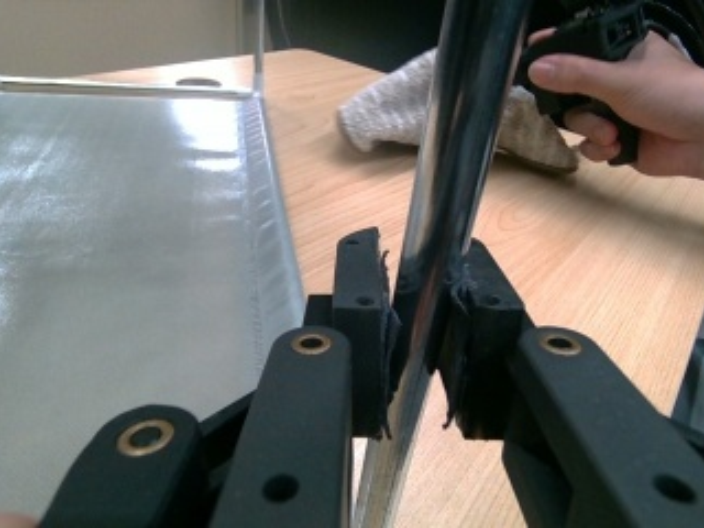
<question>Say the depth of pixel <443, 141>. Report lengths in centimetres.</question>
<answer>7.5 cm</answer>
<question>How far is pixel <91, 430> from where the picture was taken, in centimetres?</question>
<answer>17.9 cm</answer>
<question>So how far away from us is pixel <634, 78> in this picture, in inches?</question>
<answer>12.0 in</answer>
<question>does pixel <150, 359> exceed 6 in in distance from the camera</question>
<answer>yes</answer>
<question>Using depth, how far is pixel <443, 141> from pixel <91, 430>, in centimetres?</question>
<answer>17.4 cm</answer>
